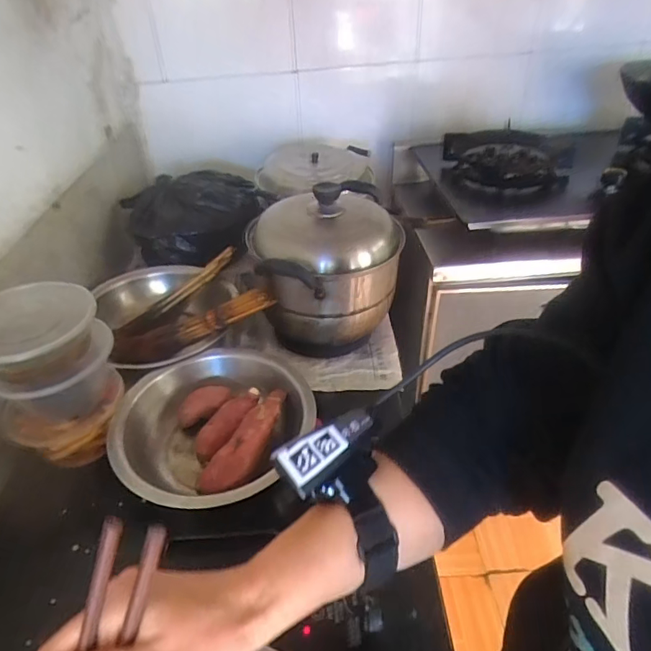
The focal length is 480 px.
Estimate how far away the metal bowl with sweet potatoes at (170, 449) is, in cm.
64.8
